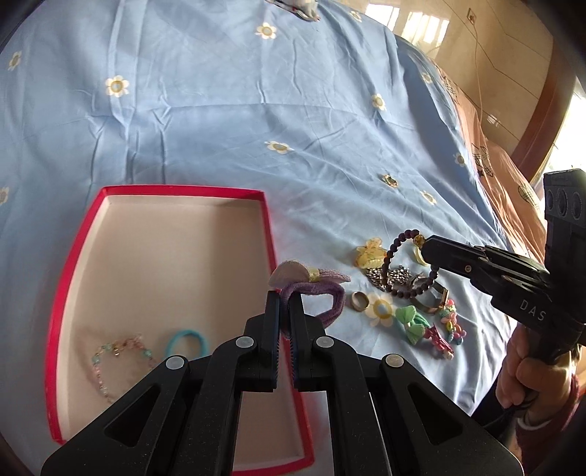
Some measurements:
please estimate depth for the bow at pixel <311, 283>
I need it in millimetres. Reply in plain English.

Roughly 122 millimeters from the viewpoint.

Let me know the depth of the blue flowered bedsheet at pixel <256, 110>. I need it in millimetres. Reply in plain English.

Somewhere near 387 millimeters.

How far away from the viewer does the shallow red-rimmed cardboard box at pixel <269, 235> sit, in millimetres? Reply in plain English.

The depth is 232 millimeters.

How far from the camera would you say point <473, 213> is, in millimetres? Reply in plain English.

It's roughly 469 millimeters from the lens.

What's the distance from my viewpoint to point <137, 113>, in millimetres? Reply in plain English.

The depth is 286 millimeters.

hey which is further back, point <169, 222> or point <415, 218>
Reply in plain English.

Point <415, 218>, it's more distant.

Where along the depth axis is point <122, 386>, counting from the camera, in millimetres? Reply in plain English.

Close to 121 millimeters.

